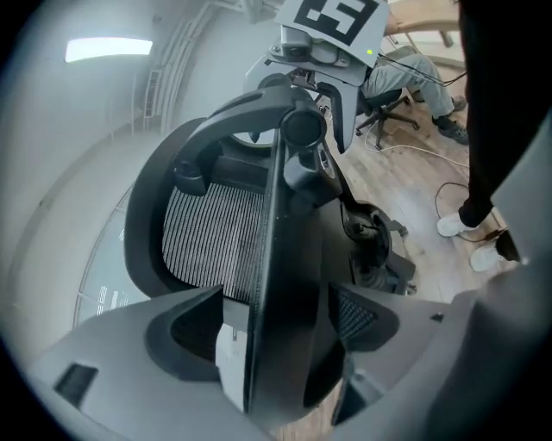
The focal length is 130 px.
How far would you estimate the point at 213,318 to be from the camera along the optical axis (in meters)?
0.063

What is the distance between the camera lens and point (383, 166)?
822 millimetres

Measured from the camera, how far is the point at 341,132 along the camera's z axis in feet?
0.443

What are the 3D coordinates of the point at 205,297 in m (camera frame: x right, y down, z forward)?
(-0.036, 0.040, 0.056)

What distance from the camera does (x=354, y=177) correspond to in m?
1.044

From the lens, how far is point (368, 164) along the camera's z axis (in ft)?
3.071

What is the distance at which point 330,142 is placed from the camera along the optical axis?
1.434m

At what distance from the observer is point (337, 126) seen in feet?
0.434

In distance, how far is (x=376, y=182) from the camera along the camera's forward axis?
855 millimetres

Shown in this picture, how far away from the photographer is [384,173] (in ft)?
2.655
